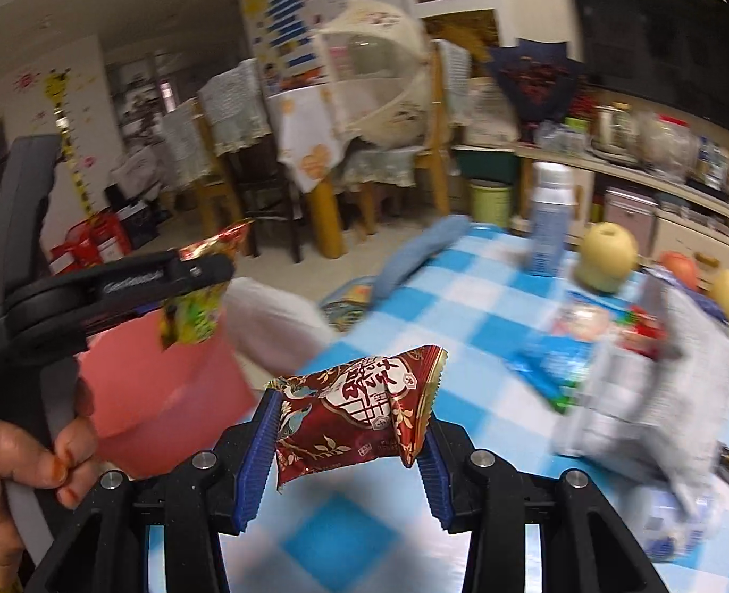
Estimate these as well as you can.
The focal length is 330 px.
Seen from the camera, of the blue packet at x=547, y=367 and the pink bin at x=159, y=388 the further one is the pink bin.
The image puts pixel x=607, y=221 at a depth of one hundred centimetres.
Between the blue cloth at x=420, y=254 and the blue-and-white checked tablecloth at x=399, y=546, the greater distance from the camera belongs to the blue cloth.
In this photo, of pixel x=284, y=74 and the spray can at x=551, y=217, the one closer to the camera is the spray can at x=551, y=217.
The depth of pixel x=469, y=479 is seven centimetres.
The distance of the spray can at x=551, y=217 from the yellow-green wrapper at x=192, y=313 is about thirty-six centimetres.
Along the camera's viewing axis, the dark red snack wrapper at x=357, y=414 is ten centimetres out.
